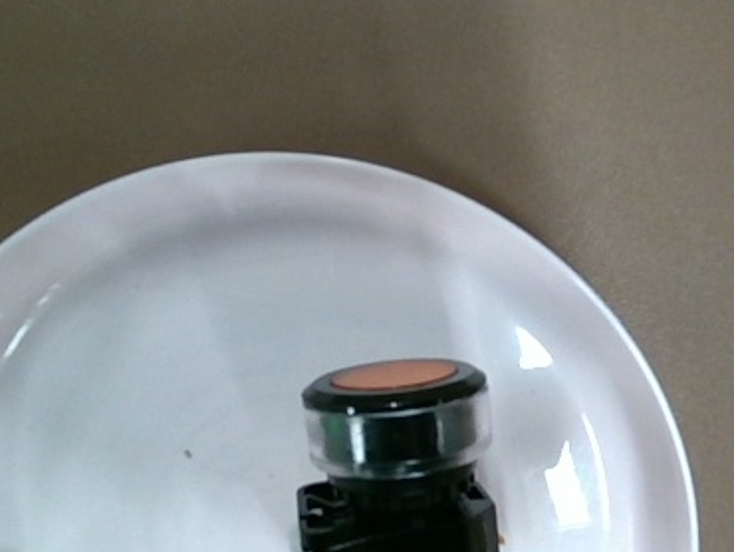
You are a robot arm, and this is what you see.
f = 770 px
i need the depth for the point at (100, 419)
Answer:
0.18 m
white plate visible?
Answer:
yes
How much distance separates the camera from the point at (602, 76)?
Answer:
0.17 m
